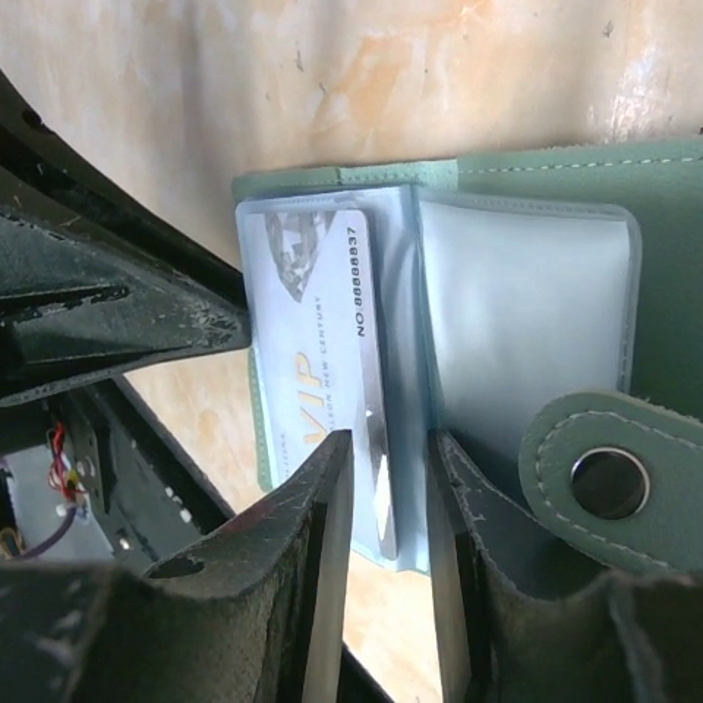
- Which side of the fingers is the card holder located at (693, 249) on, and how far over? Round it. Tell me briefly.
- Roughly 5cm to the right for the card holder located at (693, 249).
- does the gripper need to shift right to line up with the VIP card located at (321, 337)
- no
